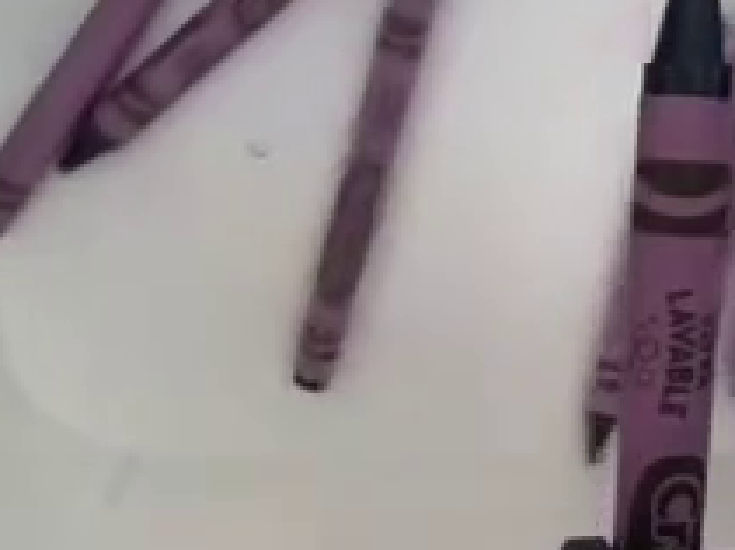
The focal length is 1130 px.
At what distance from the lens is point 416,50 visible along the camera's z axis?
0.207 metres

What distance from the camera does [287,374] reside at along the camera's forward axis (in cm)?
23.2

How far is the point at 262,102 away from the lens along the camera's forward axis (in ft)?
0.701

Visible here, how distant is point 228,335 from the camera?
0.230m

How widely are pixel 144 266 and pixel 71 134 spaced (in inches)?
1.09

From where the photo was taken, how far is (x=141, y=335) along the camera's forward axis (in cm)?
23.2

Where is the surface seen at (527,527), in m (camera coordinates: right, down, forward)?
(0.034, 0.053, 0.233)

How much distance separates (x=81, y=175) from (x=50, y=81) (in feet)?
0.059

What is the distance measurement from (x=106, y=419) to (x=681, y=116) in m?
0.176

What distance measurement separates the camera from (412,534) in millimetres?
237

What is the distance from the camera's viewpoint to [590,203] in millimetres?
213

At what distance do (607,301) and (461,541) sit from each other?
0.061 metres

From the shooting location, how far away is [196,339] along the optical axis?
23.1 cm

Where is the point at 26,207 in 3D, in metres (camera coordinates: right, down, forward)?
(-0.062, -0.012, 0.224)

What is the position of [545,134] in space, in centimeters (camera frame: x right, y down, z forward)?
(3.3, -2.6, 21.0)

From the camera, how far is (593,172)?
211 millimetres

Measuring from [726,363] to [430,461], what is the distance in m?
0.065
